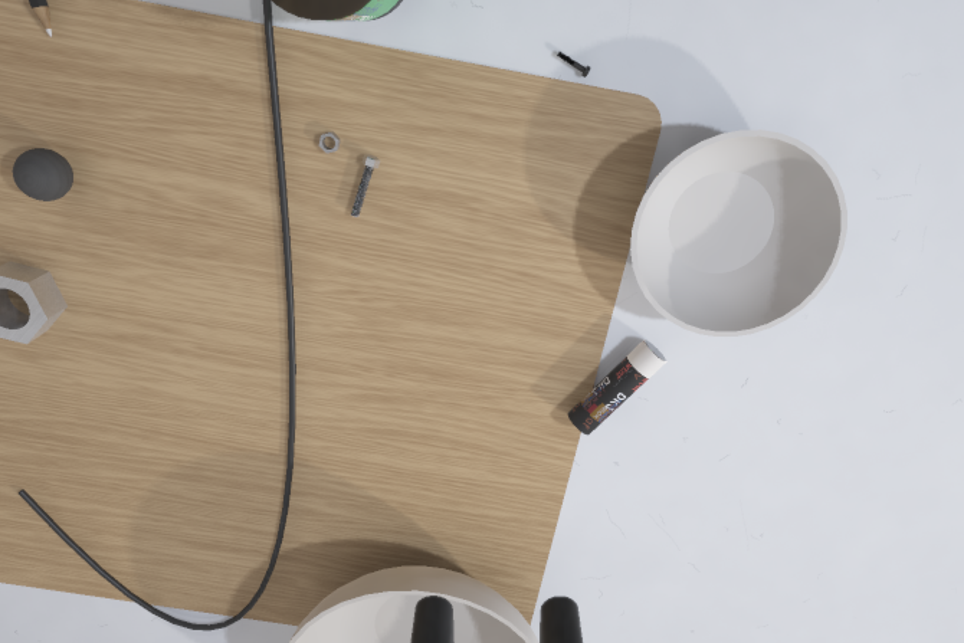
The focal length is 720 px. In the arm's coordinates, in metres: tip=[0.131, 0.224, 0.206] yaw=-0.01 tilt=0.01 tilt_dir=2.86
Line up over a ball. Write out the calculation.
Ball: at (42, 174)
Spot straight below the gripper: (501, 232)
Error right in the picture ≈ -0.234 m
Error up in the picture ≈ 0.038 m
Picture right, in the arm's axes = (cos(yaw), sin(yaw)) = (cos(-0.01), sin(-0.01)) = (1.000, -0.010)
Picture up, in the arm's axes = (-sin(yaw), cos(yaw)) = (0.010, 1.000)
Move = error right * picture right + error up * picture up = -0.234 * (1.000, -0.010) + 0.038 * (0.010, 1.000) = (-0.234, 0.040) m
Target = tip + move = (0.131, 0.224) + (-0.234, 0.040) = (-0.103, 0.264) m
Distance to move = sqrt((-0.234)^2 + 0.040^2) = 0.237 m
Lined up to begin with (within 0.02 m)? 0.237 >= 0.02, so no
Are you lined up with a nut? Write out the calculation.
Nut: at (335, 138)
Spot straight below the gripper: (501, 232)
Error right in the picture ≈ -0.088 m
Error up in the picture ≈ 0.052 m
Picture right, in the arm's axes = (cos(yaw), sin(yaw)) = (cos(-0.01), sin(-0.01)) = (1.000, -0.010)
Picture up, in the arm's axes = (-sin(yaw), cos(yaw)) = (0.010, 1.000)
Move = error right * picture right + error up * picture up = -0.088 * (1.000, -0.010) + 0.052 * (0.010, 1.000) = (-0.087, 0.053) m
Target = tip + move = (0.131, 0.224) + (-0.087, 0.053) = (0.044, 0.277) m
Distance to move = sqrt((-0.087)^2 + 0.053^2) = 0.102 m
Lined up (within 0.02 m)? 0.102 >= 0.02, so no
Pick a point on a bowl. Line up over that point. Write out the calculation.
Bowl: at (738, 233)
Spot straight below the gripper: (501, 232)
Error right in the picture ≈ 0.129 m
Error up in the picture ≈ 0.001 m
Picture right, in the arm's axes = (cos(yaw), sin(yaw)) = (cos(-0.01), sin(-0.01)) = (1.000, -0.010)
Picture up, in the arm's axes = (-sin(yaw), cos(yaw)) = (0.010, 1.000)
Move = error right * picture right + error up * picture up = 0.129 * (1.000, -0.010) + 0.001 * (0.010, 1.000) = (0.129, 0.000) m
Target = tip + move = (0.131, 0.224) + (0.129, 0.000) = (0.260, 0.224) m
Distance to move = sqrt(0.129^2 + 0.000^2) = 0.129 m
Lined up to begin with (within 0.02 m)? 0.129 >= 0.02, so no
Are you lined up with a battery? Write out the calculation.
Battery: at (616, 387)
Spot straight below the gripper: (501, 232)
Error right in the picture ≈ 0.067 m
Error up in the picture ≈ -0.087 m
Picture right, in the arm's axes = (cos(yaw), sin(yaw)) = (cos(-0.01), sin(-0.01)) = (1.000, -0.010)
Picture up, in the arm's axes = (-sin(yaw), cos(yaw)) = (0.010, 1.000)
Move = error right * picture right + error up * picture up = 0.067 * (1.000, -0.010) + (-0.087) * (0.010, 1.000) = (0.066, -0.088) m
Target = tip + move = (0.131, 0.224) + (0.066, -0.088) = (0.197, 0.136) m
Distance to move = sqrt(0.066^2 + (-0.088)^2) = 0.110 m
Lined up (within 0.02 m)? 0.110 >= 0.02, so no
